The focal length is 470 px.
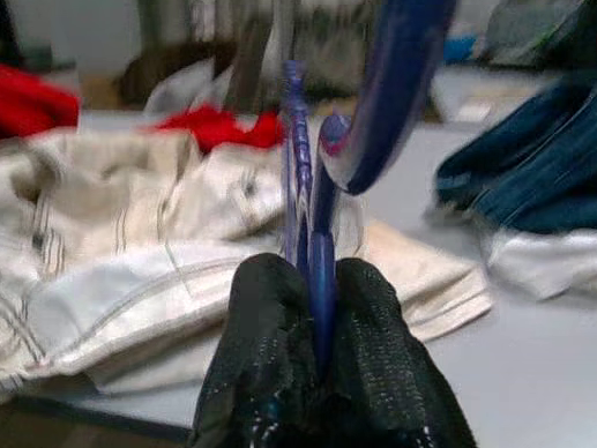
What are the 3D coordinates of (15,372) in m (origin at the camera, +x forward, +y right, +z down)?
(0.257, -0.162, 0.085)

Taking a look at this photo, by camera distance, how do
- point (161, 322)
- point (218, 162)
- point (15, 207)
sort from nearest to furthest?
point (161, 322), point (15, 207), point (218, 162)

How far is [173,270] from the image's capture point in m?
0.288

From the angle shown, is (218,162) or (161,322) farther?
(218,162)

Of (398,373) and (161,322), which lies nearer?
(398,373)

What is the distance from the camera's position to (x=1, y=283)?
12.21 inches

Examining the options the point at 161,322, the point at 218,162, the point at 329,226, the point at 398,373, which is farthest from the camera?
the point at 218,162

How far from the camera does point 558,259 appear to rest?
359 mm

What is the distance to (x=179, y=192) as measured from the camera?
0.441 meters

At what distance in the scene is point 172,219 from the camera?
40.5 centimetres

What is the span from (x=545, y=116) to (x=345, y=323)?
1.378ft

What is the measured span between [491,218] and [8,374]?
1.200ft

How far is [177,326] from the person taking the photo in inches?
10.50

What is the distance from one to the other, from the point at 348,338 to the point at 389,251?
363 mm

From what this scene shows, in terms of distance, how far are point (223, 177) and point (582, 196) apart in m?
0.305

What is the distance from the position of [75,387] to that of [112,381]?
0.023m

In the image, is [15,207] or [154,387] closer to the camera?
[154,387]

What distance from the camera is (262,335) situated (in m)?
0.065

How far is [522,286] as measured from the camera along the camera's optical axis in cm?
36.1

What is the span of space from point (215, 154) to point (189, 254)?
21.7 centimetres

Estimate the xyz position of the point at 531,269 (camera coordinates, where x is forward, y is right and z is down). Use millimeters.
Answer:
(358, 174, 35)

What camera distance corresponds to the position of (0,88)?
52.7 cm

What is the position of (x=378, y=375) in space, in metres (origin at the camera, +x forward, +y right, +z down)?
(0.062, 0.010, 0.020)
